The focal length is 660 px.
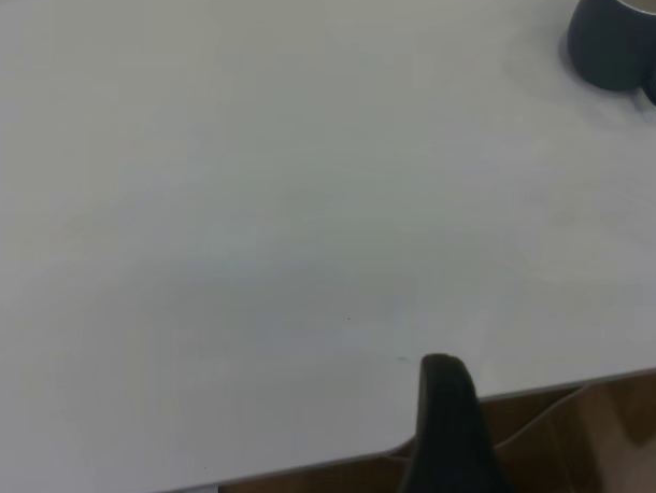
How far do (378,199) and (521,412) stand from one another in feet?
2.82

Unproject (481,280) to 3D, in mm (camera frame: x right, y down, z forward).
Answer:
(115, 25, 494)

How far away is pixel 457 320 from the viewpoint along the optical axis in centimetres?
48.0

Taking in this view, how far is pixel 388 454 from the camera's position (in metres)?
0.09

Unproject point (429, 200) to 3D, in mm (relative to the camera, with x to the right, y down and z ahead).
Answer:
(81, -37, 526)

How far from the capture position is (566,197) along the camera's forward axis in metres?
0.53

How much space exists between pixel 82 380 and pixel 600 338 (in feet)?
1.21

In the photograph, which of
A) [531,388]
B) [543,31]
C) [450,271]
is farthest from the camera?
[543,31]

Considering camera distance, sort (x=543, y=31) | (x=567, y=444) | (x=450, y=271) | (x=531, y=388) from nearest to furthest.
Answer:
(x=531, y=388), (x=450, y=271), (x=543, y=31), (x=567, y=444)

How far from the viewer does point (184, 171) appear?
543 millimetres

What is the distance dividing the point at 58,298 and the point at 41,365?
0.167 feet

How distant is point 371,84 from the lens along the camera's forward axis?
1.905ft

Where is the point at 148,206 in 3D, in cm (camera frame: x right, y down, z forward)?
(-14.3, -3.2, 52.9)

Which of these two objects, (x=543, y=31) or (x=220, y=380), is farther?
(x=543, y=31)

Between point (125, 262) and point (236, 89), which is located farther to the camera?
point (236, 89)

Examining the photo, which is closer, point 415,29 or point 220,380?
point 220,380

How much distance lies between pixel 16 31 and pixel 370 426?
0.64 metres

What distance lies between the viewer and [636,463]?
3.969ft

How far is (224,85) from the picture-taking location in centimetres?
58.3

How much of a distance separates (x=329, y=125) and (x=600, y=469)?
0.96 meters

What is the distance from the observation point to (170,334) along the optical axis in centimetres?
48.0

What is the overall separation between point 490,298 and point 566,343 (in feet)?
0.20

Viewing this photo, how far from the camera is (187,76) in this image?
588 mm
